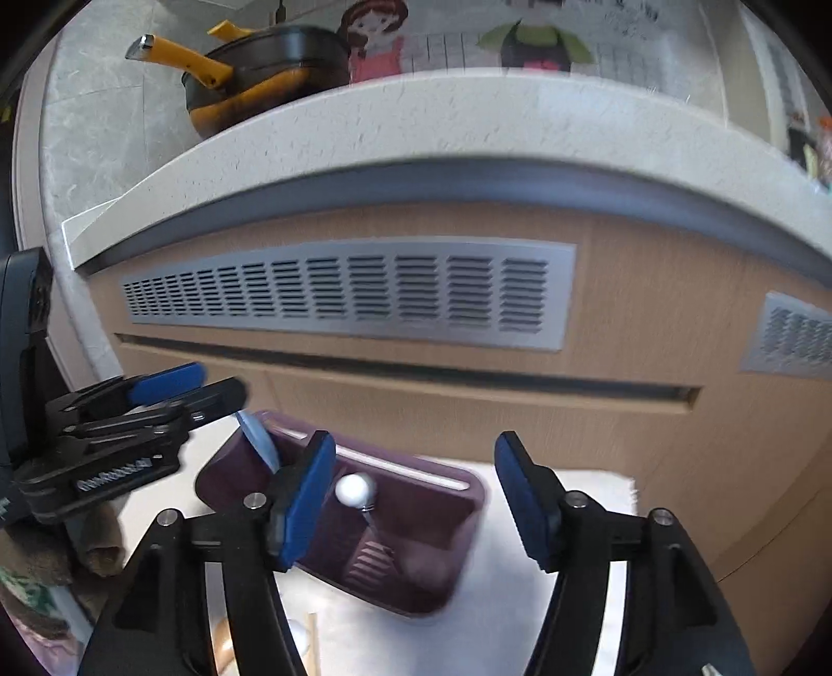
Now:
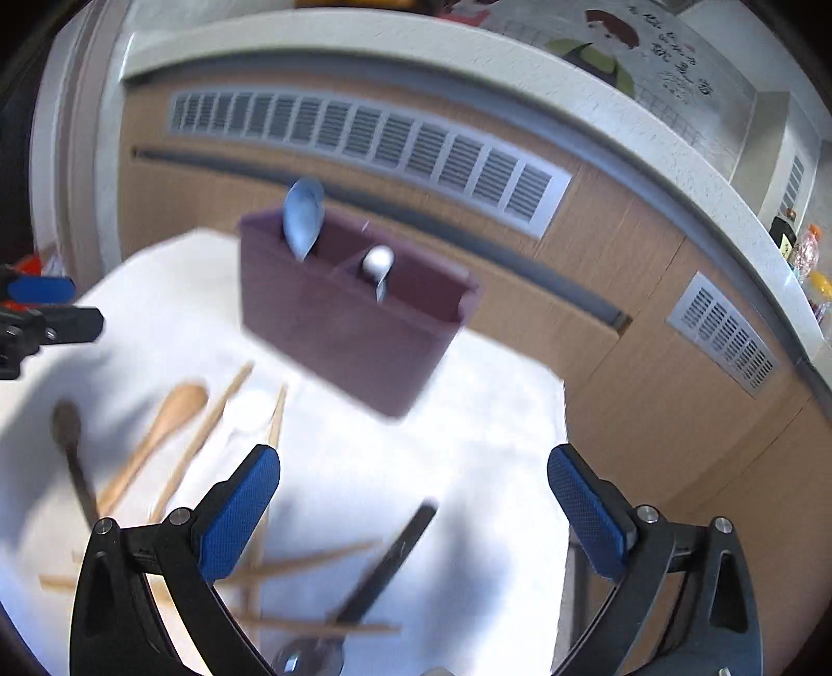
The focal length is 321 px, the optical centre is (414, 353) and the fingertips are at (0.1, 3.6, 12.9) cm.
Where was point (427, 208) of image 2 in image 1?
[403, 358]
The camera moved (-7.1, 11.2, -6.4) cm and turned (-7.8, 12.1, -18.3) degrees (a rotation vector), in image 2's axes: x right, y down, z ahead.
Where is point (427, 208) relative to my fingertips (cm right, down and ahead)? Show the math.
Match in image 1: (403, 358)
Lens distortion: too large to triangulate
Depth: about 31.8 cm
Right of the camera: about 1.4 cm
Down from the camera: about -15.4 cm
Offset = (right, down, depth) - fingertips = (1.4, -15.4, 31.8) - (0.1, 3.6, 12.9) = (1.3, -19.0, 18.9) cm
Would closing now pinch that exact spot? no
